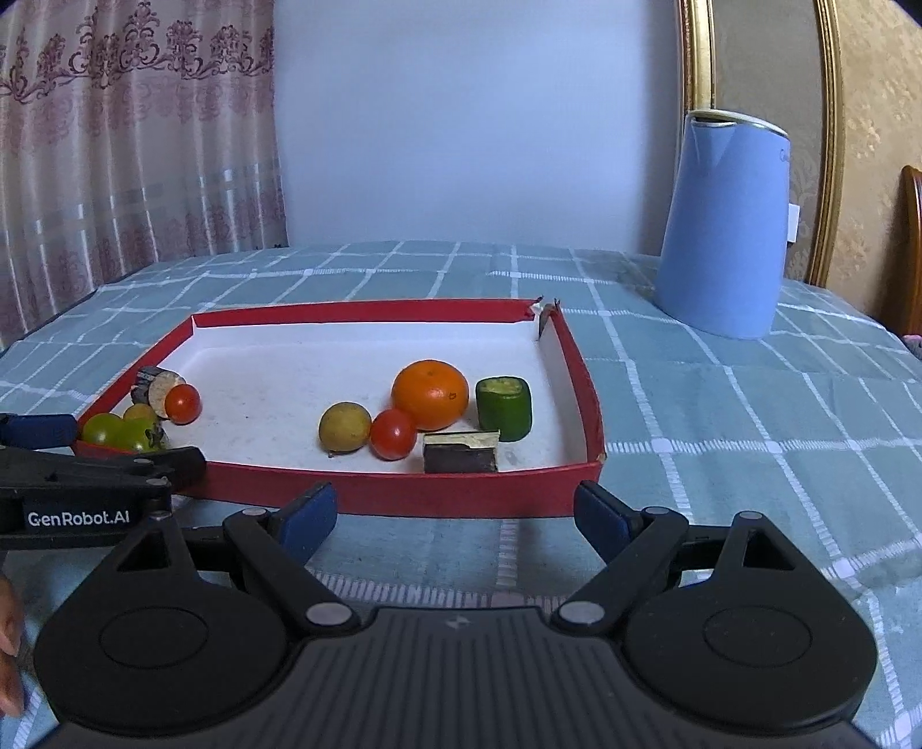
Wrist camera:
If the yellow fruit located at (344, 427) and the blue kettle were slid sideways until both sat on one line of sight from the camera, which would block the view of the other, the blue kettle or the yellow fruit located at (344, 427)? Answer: the yellow fruit
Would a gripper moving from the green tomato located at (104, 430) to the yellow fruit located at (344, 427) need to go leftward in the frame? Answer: no
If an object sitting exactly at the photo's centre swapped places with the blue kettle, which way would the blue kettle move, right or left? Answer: left
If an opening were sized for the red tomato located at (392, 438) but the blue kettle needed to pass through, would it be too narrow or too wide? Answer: too narrow
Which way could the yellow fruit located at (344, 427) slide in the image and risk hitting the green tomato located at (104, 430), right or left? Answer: left
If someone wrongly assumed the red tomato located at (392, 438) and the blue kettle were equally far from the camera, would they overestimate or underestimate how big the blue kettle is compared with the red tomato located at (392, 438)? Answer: underestimate
